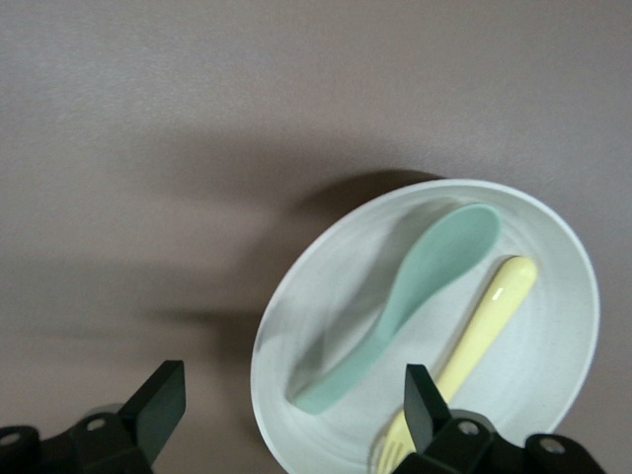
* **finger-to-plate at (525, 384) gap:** 17.1 cm
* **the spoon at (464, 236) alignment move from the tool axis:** 8.5 cm to the right, then 6.2 cm up
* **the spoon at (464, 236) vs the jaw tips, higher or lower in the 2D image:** higher
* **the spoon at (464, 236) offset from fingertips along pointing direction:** 3.8 cm
